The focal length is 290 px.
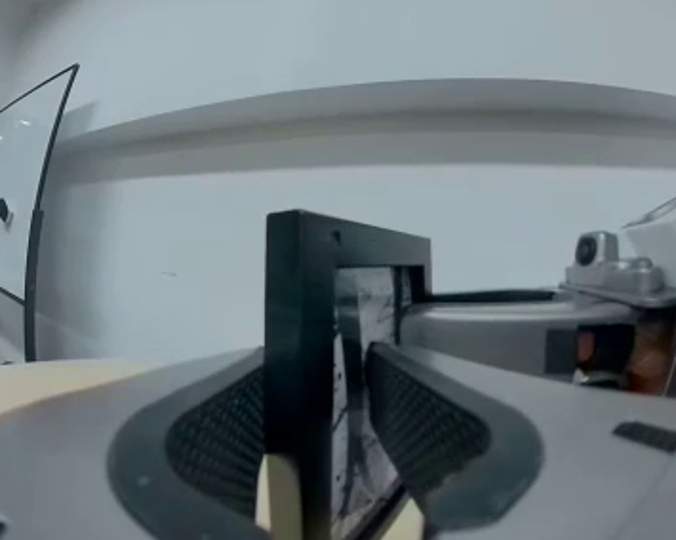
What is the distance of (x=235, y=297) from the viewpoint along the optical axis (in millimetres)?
827

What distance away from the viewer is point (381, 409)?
113mm

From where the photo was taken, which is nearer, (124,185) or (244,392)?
(244,392)

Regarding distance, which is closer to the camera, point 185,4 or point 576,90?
point 576,90

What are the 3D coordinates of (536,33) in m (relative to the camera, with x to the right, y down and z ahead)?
(0.539, -0.587, 0.507)

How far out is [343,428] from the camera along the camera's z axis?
0.114 m

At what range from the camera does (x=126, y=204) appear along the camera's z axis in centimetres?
92.6

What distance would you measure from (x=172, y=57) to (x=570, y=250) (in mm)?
1358

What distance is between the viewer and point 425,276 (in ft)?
0.515

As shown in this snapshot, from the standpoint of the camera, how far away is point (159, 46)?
729 millimetres

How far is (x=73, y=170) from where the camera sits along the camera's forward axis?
1.014 meters

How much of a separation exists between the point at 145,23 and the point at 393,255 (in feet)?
4.640

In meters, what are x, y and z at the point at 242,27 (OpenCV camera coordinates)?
(-0.296, -0.744, 0.661)

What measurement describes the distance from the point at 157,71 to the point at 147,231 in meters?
0.575

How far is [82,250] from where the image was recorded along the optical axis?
3.225 ft

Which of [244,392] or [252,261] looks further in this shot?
[252,261]

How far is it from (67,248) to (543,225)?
1800 mm

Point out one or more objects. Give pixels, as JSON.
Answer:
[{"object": "whiteboard", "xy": [8, 210]}]
